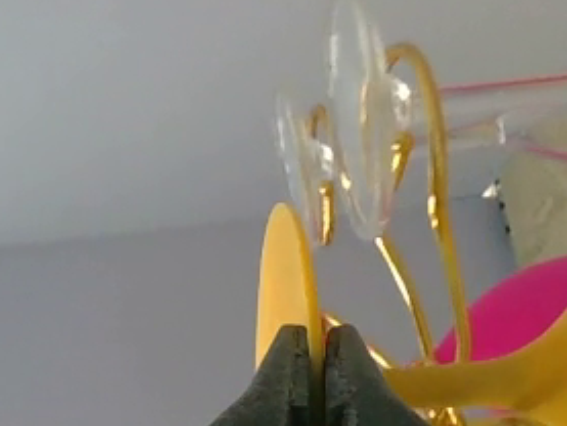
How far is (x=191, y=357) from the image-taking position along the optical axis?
0.878m

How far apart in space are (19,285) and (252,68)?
16.55 inches

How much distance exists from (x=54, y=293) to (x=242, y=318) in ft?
0.676

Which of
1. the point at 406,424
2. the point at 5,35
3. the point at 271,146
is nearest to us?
the point at 406,424

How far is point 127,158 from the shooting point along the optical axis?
0.728 meters

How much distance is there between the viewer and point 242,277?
2.999ft

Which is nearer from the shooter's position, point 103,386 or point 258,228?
point 103,386

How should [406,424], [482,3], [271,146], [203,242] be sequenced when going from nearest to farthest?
[406,424], [482,3], [271,146], [203,242]

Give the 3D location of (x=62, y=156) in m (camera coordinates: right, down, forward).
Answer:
(-0.189, -0.048, 0.704)

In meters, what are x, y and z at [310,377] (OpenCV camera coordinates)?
(0.004, 0.025, 0.123)

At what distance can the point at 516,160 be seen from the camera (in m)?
0.868

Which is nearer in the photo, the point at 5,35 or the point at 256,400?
the point at 256,400

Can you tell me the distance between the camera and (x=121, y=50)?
56.5 centimetres

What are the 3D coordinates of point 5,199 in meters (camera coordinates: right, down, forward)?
(-0.261, -0.012, 0.771)

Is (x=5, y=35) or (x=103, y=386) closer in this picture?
(x=5, y=35)

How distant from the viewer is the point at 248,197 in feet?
2.838

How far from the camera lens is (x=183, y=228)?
0.925m

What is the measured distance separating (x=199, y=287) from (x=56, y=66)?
0.385 metres

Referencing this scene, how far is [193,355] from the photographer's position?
34.63 inches

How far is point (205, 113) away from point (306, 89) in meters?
0.085

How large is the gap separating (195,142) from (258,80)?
0.357 feet

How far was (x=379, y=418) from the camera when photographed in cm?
10.0

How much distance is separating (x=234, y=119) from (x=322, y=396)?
0.583 meters
